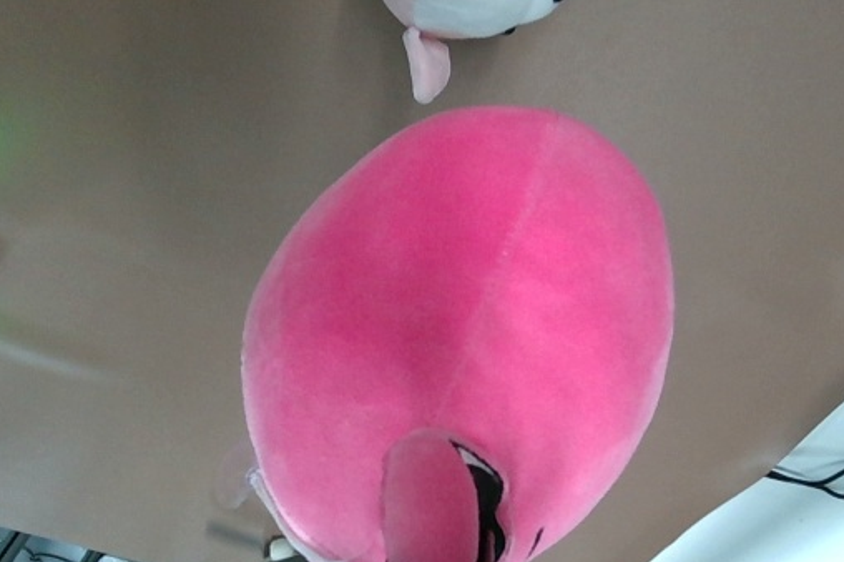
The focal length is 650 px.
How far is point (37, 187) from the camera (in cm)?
58.6
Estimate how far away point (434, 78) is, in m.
0.388
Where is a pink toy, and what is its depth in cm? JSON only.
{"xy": [466, 306], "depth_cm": 16.7}
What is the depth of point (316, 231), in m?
0.187
